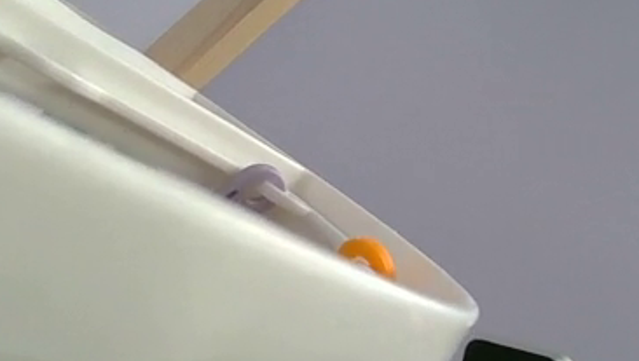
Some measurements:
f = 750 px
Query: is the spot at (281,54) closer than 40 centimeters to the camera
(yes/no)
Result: No
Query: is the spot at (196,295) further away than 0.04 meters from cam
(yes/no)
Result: Yes
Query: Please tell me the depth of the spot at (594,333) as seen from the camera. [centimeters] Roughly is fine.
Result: 69 centimeters
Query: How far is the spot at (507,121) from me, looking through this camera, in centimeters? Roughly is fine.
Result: 78 centimeters
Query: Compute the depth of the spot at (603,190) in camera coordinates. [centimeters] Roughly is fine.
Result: 73 centimeters
